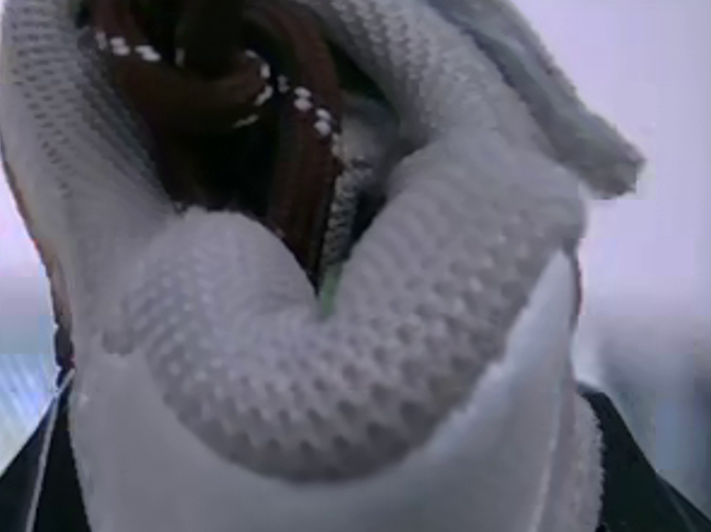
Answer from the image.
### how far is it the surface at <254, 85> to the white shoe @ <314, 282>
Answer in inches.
0.6 in

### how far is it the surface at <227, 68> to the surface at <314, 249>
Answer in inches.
0.6 in

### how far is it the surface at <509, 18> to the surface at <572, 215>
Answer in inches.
1.0 in

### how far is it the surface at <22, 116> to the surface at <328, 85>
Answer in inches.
1.0 in

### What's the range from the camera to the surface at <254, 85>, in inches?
2.9 in

